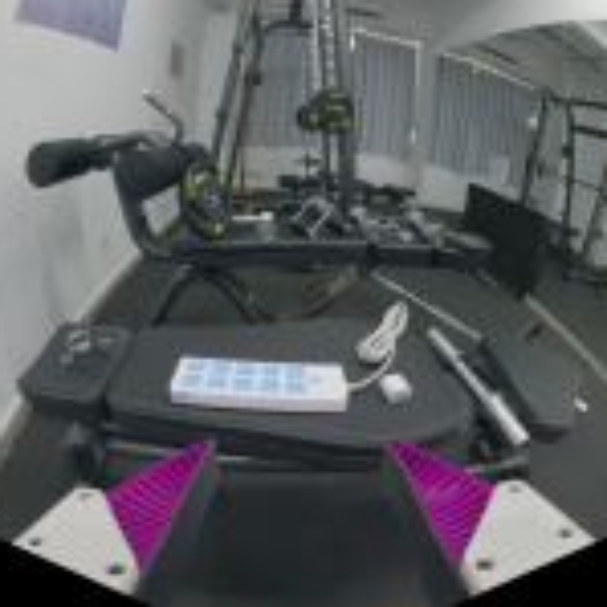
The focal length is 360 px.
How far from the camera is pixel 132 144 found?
1022 mm

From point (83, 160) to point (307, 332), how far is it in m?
0.885

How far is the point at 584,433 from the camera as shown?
1139 millimetres

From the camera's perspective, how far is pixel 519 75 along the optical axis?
144.28 inches

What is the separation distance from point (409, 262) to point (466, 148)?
169.32 inches

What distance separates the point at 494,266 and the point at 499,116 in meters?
3.111

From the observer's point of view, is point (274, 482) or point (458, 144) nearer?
point (274, 482)

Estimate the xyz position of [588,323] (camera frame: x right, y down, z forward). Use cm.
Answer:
(223.7, 14.2, 211.0)

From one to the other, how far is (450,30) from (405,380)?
14.867 ft

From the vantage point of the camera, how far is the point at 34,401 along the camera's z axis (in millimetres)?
533

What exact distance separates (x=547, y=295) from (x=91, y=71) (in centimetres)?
353.8

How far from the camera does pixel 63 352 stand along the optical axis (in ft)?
2.123

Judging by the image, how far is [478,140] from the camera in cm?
433.4

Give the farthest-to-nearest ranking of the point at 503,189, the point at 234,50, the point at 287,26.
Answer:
the point at 503,189
the point at 287,26
the point at 234,50

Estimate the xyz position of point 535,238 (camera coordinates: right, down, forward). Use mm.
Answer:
(1690, -486, 2164)

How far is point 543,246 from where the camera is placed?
212.1 centimetres

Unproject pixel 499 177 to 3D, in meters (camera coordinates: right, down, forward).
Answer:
(1.709, -1.115, 2.640)

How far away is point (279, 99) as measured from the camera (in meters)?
4.034

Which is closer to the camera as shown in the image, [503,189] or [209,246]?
[209,246]

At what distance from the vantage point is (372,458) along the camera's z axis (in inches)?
21.23

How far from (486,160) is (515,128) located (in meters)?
0.793

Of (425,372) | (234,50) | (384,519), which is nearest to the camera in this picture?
(425,372)

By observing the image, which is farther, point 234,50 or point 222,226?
point 234,50
